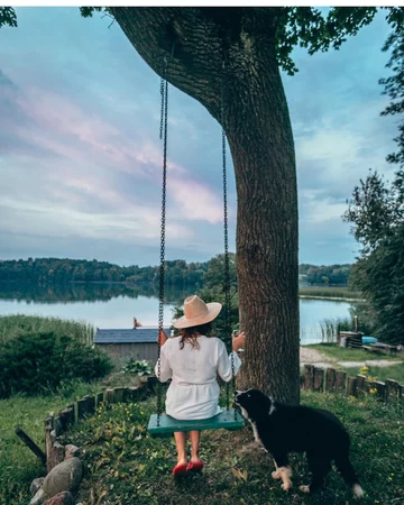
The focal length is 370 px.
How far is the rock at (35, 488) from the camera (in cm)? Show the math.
Edge pixels: (43, 477), (30, 494)
Actual span ≈ 20.6 cm
Apparent span = √((43 − 30)² + (494 − 477)²) = 21 px
Distance = focal length × actual span / apparent span = 370 × 20.6 / 21 = 363.0 cm
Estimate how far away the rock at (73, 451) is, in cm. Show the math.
Edge pixels: (64, 451), (80, 451)
Actual span ≈ 15.2 cm
Apparent span = 80 − 64 = 16 px
Distance = focal length × actual span / apparent span = 370 × 15.2 / 16 = 351.5 cm
